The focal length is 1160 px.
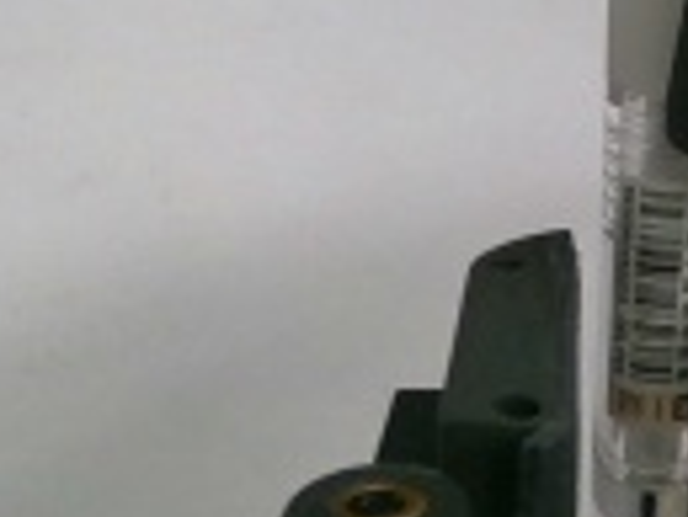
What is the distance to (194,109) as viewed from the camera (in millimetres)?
286

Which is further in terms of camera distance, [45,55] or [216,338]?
[45,55]

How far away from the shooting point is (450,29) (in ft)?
1.182

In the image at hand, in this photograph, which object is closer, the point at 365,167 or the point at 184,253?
the point at 184,253

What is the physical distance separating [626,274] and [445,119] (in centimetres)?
24.7

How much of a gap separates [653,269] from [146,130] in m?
0.199

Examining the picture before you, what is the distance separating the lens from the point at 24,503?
0.207 m

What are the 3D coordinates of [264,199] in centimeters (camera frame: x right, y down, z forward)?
(-1.7, -1.3, 27.8)

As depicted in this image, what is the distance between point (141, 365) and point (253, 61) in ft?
0.334

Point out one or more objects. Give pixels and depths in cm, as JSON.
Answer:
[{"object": "pen", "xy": [653, 487], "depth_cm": 9.3}]

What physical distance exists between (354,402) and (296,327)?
0.021 meters

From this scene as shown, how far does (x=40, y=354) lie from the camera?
0.227 metres

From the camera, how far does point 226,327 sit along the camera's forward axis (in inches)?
9.82

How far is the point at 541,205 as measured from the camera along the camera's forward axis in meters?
0.327

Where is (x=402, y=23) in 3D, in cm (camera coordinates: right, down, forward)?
(1.9, -6.9, 34.9)

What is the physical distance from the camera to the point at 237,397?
0.240m

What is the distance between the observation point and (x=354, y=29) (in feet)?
1.107
